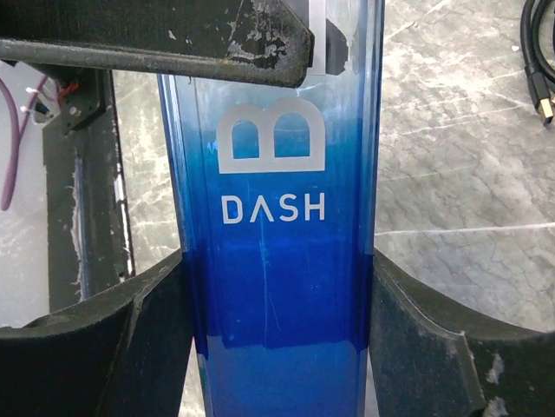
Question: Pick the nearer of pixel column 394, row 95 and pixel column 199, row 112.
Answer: pixel column 199, row 112

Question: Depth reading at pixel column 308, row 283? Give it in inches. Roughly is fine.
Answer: 4 inches

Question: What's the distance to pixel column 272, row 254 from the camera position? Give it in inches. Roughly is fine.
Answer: 4 inches

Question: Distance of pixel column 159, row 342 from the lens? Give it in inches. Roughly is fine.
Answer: 4 inches

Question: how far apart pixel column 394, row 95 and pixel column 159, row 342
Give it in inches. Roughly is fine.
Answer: 10 inches

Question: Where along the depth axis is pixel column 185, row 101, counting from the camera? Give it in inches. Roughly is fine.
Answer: 4 inches

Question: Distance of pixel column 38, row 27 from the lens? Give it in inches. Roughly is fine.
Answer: 3 inches

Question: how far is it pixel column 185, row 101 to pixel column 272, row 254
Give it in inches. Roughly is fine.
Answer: 2 inches

